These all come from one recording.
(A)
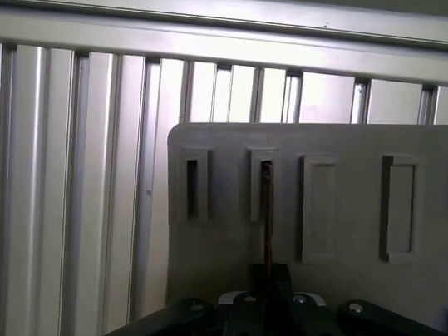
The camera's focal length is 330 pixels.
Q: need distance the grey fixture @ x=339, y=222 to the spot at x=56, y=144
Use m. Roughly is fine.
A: 0.17 m
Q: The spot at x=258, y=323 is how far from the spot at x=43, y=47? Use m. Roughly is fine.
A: 0.18 m
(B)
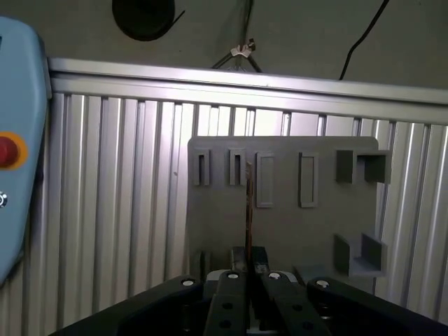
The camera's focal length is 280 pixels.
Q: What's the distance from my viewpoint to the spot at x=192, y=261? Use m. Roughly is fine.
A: 0.30 m
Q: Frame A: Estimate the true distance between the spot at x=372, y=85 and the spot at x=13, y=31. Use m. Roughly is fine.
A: 0.20 m
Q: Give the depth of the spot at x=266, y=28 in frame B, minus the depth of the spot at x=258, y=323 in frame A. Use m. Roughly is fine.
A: 0.99 m
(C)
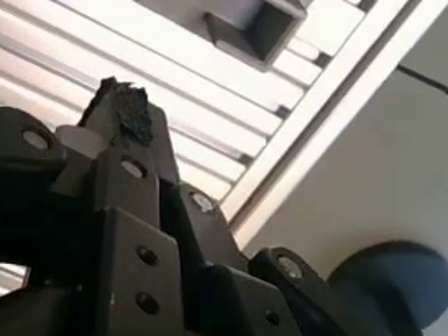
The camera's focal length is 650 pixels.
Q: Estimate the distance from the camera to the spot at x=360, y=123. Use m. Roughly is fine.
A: 1.39 m
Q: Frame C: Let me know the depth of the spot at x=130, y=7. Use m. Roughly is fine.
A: 0.36 m
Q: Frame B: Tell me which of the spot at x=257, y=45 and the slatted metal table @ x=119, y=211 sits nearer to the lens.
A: the slatted metal table @ x=119, y=211
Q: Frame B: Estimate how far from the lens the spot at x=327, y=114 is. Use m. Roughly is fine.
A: 0.30 m
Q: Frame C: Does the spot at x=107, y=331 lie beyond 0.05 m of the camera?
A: yep
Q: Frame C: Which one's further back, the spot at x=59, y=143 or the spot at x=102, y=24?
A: the spot at x=102, y=24
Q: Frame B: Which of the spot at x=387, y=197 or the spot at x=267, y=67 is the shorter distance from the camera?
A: the spot at x=387, y=197
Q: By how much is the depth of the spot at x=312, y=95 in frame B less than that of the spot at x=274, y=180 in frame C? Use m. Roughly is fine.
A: 0.14 m
